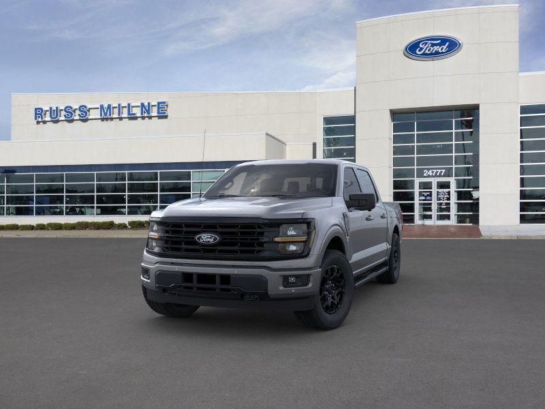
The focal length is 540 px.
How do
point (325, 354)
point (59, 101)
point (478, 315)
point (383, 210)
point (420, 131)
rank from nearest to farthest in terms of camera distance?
point (325, 354) < point (478, 315) < point (383, 210) < point (420, 131) < point (59, 101)

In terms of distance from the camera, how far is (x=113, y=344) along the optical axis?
224 inches

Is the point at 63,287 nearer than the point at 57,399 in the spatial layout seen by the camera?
No

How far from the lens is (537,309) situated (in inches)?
293

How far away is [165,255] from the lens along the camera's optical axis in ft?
20.3

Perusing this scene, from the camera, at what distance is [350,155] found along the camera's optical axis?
113ft

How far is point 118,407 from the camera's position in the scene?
393 cm

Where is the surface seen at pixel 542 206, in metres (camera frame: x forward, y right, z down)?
(29.69, 14.98, 0.09)

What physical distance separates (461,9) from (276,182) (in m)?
27.0

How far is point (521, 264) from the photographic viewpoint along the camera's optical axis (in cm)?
1281

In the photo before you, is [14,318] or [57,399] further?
[14,318]

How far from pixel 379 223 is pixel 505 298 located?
224 centimetres

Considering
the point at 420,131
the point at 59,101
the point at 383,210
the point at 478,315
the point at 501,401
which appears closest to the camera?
the point at 501,401

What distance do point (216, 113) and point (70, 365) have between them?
34183mm

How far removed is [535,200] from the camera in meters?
29.7

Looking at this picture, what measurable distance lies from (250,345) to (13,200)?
3596 centimetres

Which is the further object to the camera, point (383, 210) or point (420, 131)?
point (420, 131)

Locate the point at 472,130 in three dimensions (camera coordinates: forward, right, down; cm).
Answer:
(3098, 1157, -428)

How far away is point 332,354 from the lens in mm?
5285

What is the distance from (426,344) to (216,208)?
2676 mm

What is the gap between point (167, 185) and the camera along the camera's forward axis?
34.4 metres

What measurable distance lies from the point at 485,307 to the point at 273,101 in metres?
30.9

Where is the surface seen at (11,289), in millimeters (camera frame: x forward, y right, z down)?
(9586, -4665, 1519)
